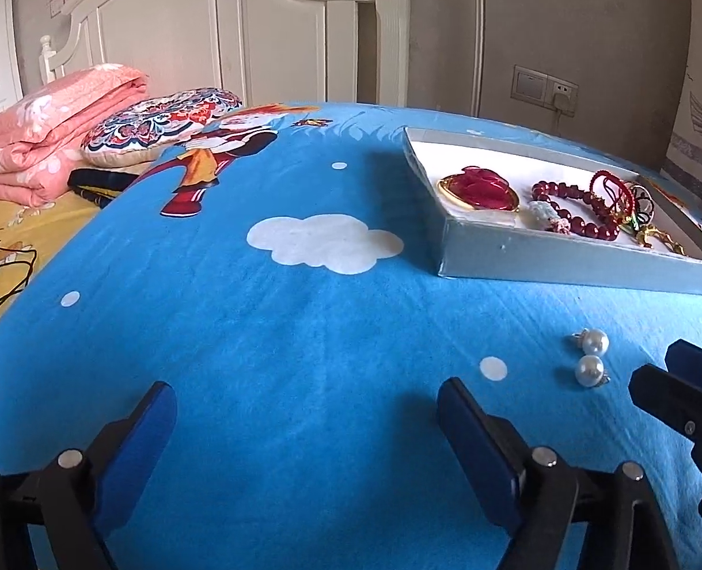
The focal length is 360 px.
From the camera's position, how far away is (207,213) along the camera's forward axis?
0.23m

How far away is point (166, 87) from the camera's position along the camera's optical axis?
89.9 centimetres

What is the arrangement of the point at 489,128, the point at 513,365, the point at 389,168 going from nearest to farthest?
the point at 513,365 < the point at 389,168 < the point at 489,128

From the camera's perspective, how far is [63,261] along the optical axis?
0.18 m

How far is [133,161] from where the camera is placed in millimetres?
539

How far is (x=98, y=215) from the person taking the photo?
0.23 m

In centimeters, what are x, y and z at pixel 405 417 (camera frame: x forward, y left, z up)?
(11.9, -2.0, -4.6)

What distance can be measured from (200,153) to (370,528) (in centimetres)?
34.3

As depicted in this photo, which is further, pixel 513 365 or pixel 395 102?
pixel 395 102

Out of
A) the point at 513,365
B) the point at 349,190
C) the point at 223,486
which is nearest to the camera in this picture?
the point at 223,486

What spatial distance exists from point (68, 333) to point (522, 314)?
0.741 feet

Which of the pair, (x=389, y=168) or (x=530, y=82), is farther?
(x=530, y=82)

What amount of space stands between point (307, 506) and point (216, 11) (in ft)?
3.61

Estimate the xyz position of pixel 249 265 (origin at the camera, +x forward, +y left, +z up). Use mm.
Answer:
(181, 53, 11)

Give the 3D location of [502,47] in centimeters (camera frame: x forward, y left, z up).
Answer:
(66.1, -38.5, 56.6)

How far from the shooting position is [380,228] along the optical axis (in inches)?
8.44

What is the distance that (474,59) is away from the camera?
643mm

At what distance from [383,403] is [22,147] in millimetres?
1021

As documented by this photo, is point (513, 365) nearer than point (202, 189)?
Yes

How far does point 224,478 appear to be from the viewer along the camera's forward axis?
0.10 metres

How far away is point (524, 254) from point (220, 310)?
15.2cm

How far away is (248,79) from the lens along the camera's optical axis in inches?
33.02

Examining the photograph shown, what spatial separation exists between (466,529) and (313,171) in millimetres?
265
